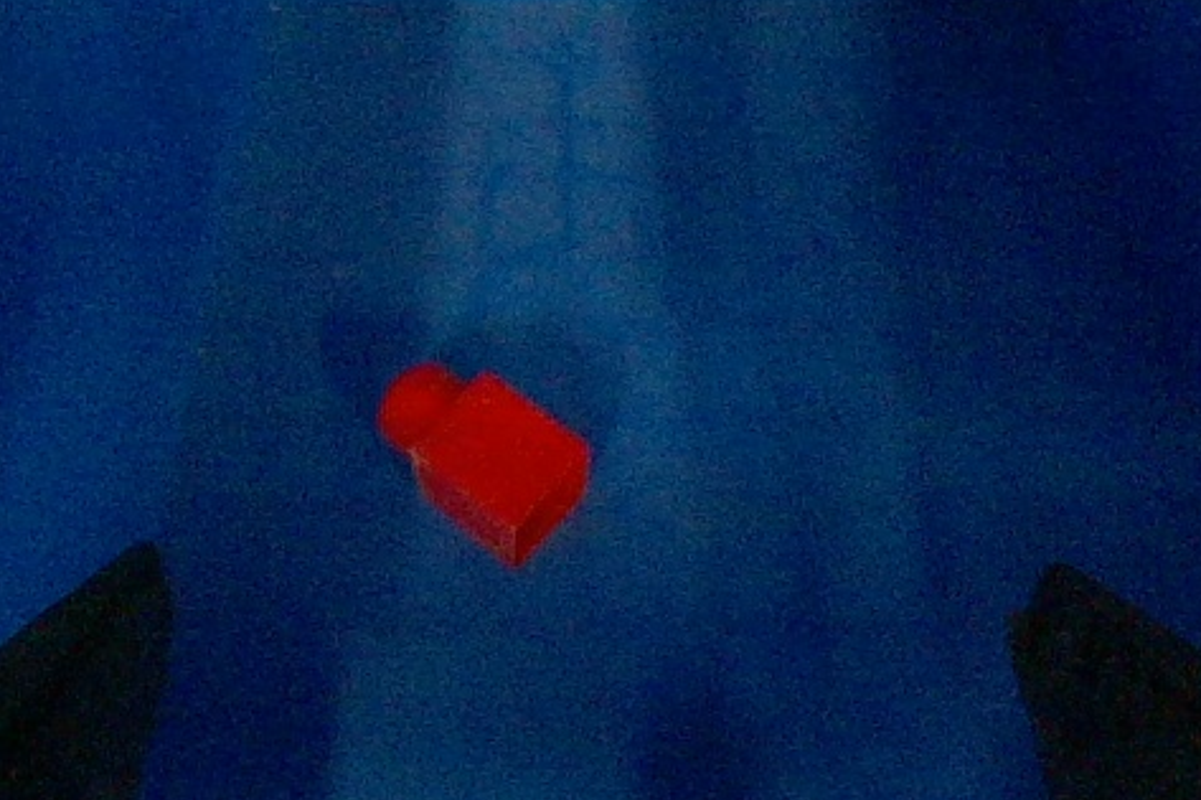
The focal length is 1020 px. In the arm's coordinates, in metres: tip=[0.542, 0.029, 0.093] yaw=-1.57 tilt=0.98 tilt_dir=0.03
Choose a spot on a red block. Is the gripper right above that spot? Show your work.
Red block: at (491, 455)
Going straight down, the gripper lands at: (567, 748)
Gap right in the picture: about -0.020 m
Gap up in the picture: about 0.069 m
Picture right, in the arm's axes = (cos(yaw), sin(yaw)) = (cos(-1.57), sin(-1.57)) = (0.001, -1.000)
Picture up, in the arm's axes = (-sin(yaw), cos(yaw)) = (1.000, 0.001)
Move = gap right * picture right + gap up * picture up = -0.020 * (0.001, -1.000) + 0.069 * (1.000, 0.001) = (0.069, 0.020) m
New position = tip + move = (0.542, 0.029) + (0.069, 0.020) = (0.611, 0.049) m
Length of the move = sqrt(0.069^2 + 0.020^2) = 0.072 m
Lined up (within 0.02 m)? 0.072 >= 0.02, so no
